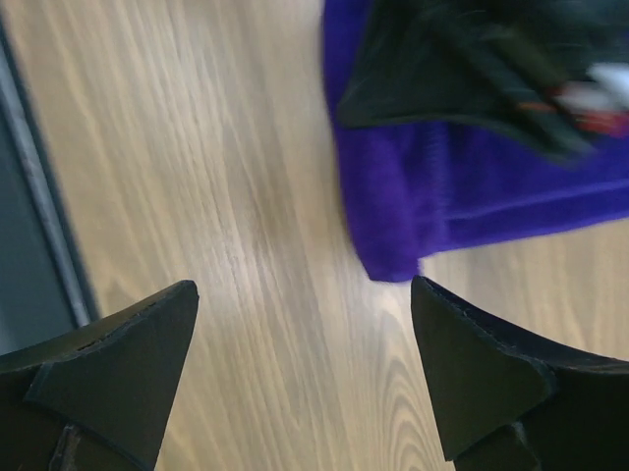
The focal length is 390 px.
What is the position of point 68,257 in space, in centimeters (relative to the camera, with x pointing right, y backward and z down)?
(-15.7, -24.4, 1.2)

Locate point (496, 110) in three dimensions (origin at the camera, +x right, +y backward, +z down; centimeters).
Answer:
(6.7, -14.3, -4.8)

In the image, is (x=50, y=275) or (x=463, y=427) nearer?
(x=463, y=427)

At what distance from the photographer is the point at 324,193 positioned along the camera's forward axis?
0.24 metres

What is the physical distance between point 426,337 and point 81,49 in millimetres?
240

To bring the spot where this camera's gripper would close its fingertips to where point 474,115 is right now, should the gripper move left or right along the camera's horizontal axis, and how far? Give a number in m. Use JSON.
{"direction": "right", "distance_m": 0.065}

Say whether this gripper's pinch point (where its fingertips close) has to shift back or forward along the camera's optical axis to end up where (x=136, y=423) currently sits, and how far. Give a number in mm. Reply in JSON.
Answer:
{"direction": "back", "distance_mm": 50}

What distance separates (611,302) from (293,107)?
246 mm

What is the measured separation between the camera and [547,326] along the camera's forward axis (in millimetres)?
261

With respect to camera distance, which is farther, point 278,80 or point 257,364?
point 257,364

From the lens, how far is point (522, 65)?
12.6 centimetres

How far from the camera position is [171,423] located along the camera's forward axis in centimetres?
27.0

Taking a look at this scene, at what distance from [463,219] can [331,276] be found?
0.292ft

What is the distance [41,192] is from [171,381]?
18.2cm

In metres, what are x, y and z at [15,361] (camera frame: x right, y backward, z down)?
(-0.057, -0.073, 0.024)

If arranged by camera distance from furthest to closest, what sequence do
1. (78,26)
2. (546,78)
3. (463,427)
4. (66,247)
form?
(66,247) → (78,26) → (546,78) → (463,427)

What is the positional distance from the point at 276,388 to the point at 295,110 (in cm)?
18.3

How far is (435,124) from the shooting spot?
0.22 metres

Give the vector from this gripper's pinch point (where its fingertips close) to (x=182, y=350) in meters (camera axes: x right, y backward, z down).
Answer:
(-0.041, 0.016, 0.019)

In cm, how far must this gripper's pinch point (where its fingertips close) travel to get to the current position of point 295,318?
11.2

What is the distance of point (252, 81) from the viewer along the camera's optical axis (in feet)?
0.74

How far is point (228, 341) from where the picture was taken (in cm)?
25.8

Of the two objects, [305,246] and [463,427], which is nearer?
[463,427]

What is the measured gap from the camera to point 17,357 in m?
0.08

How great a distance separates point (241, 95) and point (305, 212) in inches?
3.09

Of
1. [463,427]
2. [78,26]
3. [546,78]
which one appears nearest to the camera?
[463,427]

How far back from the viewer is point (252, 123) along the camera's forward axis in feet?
0.76
